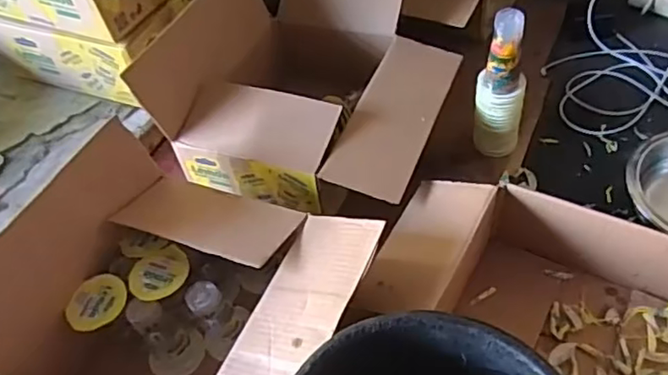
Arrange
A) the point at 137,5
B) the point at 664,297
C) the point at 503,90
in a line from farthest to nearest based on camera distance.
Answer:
1. the point at 137,5
2. the point at 503,90
3. the point at 664,297

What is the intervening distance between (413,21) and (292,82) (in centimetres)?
23.5

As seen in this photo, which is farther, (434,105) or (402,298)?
(434,105)

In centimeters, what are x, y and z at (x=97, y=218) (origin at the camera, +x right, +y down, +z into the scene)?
(-30.0, 4.1, 78.9)

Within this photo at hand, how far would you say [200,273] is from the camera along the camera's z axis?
811 mm

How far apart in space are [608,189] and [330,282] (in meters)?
0.509

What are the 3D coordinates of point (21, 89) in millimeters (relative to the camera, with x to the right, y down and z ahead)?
(-580, -180, 1173)

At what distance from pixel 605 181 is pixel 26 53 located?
102.5 cm

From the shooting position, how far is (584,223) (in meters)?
0.770

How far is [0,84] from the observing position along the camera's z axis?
1.190 metres

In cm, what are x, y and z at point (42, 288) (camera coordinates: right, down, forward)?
(-34.4, 12.2, 73.3)

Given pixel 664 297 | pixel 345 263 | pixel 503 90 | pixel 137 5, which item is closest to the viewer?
pixel 345 263

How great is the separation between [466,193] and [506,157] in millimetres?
232

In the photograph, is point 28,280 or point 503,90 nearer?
point 28,280

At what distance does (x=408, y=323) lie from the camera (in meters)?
0.570

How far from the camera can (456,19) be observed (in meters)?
1.050

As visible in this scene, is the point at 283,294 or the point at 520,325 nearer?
the point at 283,294

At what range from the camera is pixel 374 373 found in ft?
2.162

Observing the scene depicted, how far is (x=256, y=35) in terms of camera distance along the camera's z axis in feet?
3.474

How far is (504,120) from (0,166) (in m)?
0.839

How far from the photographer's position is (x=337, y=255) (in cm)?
71.0

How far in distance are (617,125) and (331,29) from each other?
525 millimetres

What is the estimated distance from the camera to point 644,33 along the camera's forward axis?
3.758 feet
